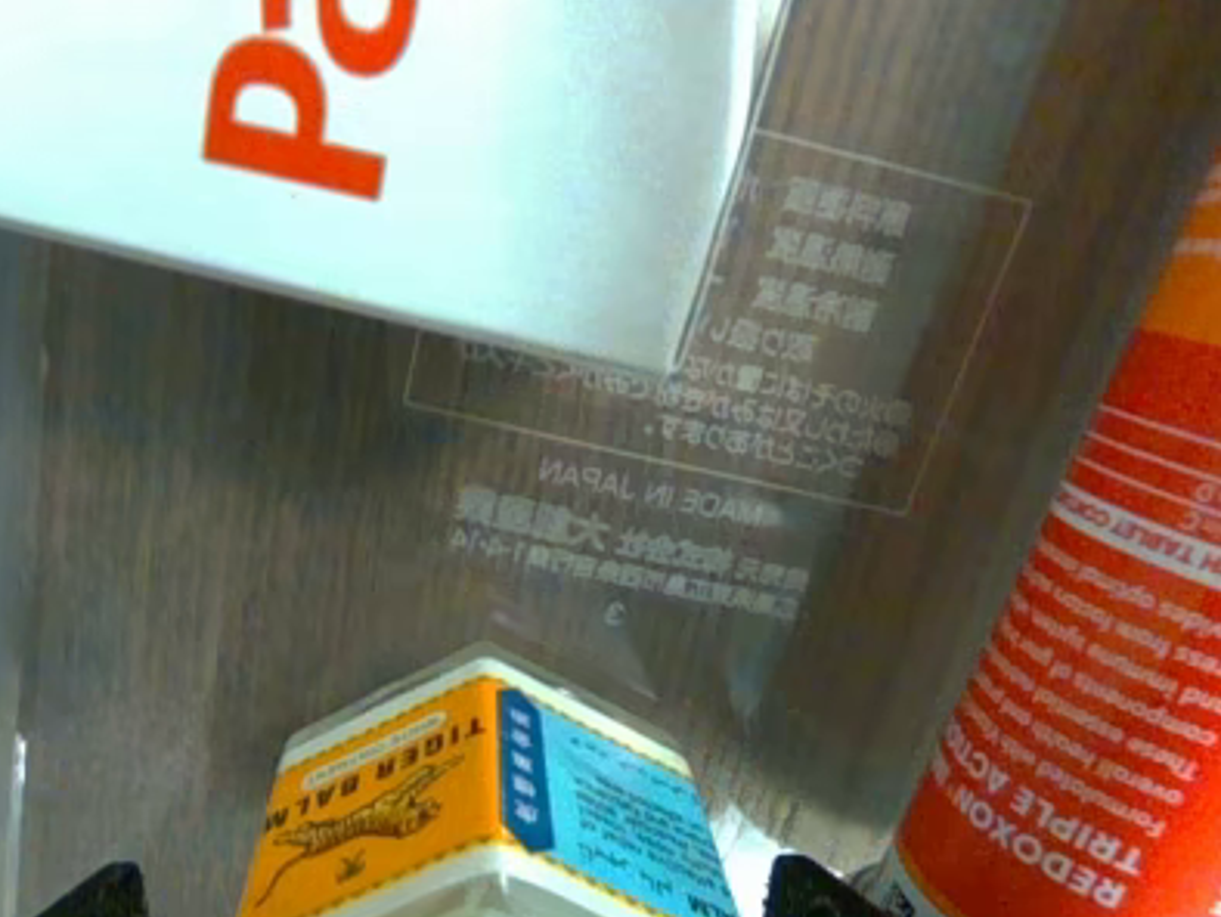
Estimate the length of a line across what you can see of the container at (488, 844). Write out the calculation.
Physical size ≈ 4.1 cm
Edge pixels: (256, 859), (721, 869)
Apparent size = sqrt((721 - 256)^2 + (869 - 859)^2) = 465 px
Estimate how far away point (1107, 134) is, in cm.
8.4
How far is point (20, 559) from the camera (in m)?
0.100
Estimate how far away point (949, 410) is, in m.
0.093
